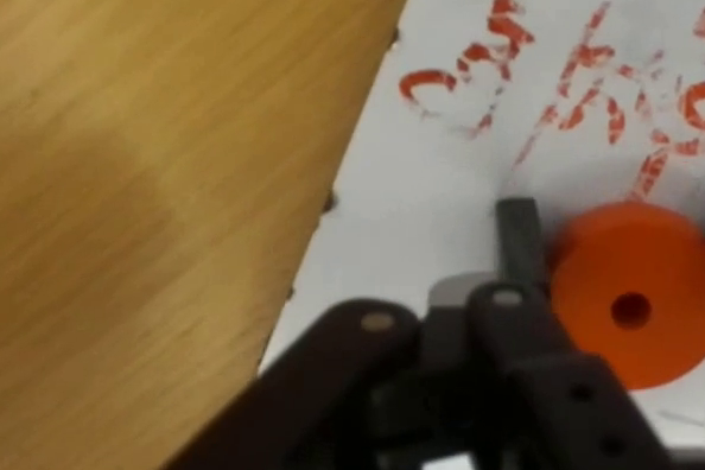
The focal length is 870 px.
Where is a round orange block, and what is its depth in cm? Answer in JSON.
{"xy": [635, 285], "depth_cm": 16.5}
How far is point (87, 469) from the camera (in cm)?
19.5
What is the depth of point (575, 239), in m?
0.165
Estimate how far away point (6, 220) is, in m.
0.176
